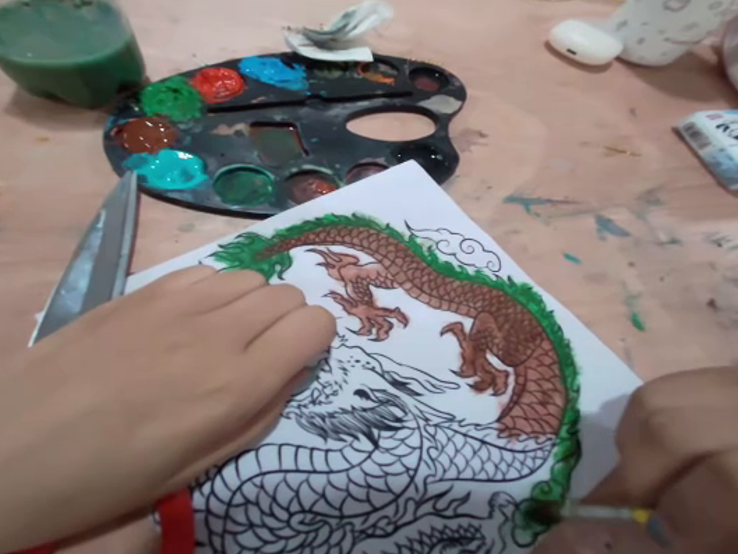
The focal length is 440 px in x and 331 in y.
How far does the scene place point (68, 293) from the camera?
0.585ft

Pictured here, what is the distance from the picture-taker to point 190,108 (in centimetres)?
22.1

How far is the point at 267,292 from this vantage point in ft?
0.57

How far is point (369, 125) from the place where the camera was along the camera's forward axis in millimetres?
246

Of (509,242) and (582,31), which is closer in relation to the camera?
(509,242)

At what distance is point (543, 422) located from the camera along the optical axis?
21.5 cm

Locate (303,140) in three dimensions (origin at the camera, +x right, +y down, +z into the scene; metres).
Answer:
(-0.037, -0.102, 0.232)

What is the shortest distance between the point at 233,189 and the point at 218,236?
0.03 m

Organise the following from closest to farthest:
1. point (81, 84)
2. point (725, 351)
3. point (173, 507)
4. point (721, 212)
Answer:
point (173, 507), point (81, 84), point (725, 351), point (721, 212)

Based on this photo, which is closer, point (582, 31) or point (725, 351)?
point (725, 351)

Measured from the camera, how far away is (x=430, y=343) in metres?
0.21

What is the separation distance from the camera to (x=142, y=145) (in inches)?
8.21

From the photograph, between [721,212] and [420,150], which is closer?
[420,150]

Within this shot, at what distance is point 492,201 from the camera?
249mm

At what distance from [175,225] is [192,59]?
0.493 feet

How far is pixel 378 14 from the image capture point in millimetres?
234

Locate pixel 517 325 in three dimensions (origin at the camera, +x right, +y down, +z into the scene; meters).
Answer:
(0.071, 0.028, 0.226)

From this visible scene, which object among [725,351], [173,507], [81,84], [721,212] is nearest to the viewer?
[173,507]

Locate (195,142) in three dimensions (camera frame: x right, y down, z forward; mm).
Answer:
(-92, -94, 215)

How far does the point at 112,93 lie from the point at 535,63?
11.48 inches

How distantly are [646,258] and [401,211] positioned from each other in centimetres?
14.7

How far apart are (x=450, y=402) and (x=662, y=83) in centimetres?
36.1

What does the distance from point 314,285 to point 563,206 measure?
160 mm
